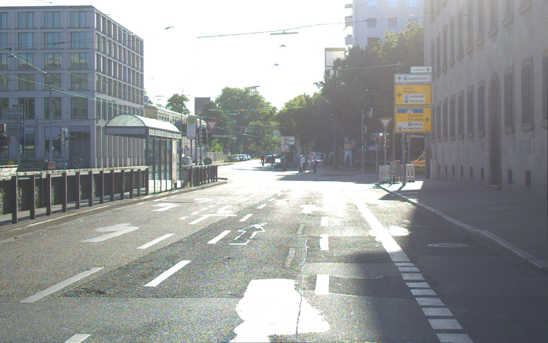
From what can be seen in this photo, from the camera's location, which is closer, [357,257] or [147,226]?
[357,257]

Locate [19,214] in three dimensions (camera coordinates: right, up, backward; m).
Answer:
(-5.20, -0.94, -20.17)

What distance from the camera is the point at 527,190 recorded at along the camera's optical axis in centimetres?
3536

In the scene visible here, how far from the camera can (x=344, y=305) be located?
10237mm

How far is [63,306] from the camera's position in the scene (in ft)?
32.8

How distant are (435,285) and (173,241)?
276 inches

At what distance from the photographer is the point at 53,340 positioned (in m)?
8.21

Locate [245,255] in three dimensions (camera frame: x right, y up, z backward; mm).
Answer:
(-428, -1385, -15568)

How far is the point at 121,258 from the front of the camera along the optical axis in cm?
1487

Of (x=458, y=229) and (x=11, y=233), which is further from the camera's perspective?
(x=458, y=229)

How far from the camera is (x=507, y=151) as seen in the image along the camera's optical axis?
4134 centimetres

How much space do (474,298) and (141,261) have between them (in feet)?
18.3

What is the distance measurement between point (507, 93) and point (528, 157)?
4.57 meters

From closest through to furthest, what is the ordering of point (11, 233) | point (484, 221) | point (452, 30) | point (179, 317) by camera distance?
1. point (179, 317)
2. point (11, 233)
3. point (484, 221)
4. point (452, 30)

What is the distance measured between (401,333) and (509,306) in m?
2.36

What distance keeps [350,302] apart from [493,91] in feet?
111

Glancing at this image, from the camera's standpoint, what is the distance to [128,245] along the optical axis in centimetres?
1725

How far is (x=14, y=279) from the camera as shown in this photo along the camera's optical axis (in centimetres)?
1223

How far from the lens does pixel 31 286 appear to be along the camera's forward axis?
1161 centimetres

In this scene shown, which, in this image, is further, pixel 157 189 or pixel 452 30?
pixel 452 30

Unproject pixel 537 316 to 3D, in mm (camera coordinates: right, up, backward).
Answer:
(2620, -1455, -9644)

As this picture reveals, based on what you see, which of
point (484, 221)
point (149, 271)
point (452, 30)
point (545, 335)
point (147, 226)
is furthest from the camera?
point (452, 30)

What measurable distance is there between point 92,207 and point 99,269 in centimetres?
1461
